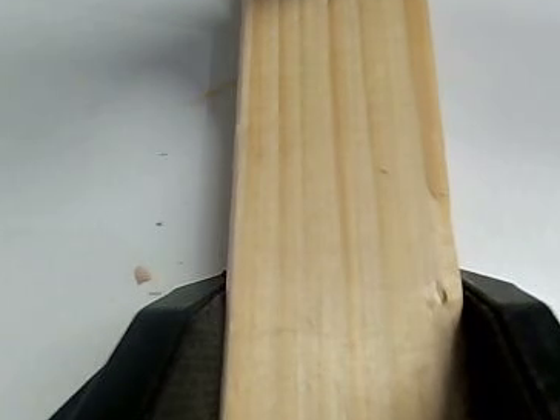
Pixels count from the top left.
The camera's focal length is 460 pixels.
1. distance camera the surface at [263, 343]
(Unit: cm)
7.7 centimetres.
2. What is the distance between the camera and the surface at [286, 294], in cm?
8.0 centimetres.
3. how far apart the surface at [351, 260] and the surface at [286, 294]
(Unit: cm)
1.3 centimetres.
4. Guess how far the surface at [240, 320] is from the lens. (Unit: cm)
7.9 centimetres.
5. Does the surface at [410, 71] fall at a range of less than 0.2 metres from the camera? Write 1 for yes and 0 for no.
1
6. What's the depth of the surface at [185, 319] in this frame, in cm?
6.9 centimetres.
